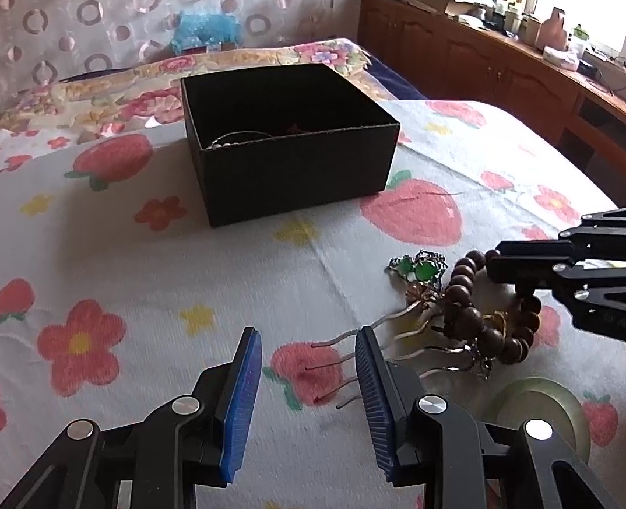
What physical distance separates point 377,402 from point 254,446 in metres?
0.079

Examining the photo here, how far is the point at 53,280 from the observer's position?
0.584 ft

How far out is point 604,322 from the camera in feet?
0.394

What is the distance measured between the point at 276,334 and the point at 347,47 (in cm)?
140.7

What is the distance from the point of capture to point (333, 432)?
141mm

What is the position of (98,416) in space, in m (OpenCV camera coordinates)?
(-0.098, 0.075, 0.131)

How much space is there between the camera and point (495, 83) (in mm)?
1256

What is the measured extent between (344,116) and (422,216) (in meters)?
0.104

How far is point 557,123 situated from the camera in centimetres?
105.6

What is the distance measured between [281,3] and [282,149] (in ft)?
6.671

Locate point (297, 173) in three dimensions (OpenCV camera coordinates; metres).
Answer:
(-0.009, -0.049, 0.213)

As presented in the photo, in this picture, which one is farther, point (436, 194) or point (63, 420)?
point (436, 194)

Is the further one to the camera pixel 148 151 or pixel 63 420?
pixel 148 151

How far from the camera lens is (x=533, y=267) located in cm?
17.6

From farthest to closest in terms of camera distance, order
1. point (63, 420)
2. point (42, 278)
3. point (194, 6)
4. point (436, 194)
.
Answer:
point (194, 6) → point (436, 194) → point (42, 278) → point (63, 420)

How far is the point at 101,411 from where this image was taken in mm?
133

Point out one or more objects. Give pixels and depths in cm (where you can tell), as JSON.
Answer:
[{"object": "wavy-tined hair comb", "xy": [367, 347], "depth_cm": 10.2}, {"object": "black box", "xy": [291, 136]}, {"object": "pale green bangle", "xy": [542, 405]}]

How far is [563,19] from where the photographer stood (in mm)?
1004
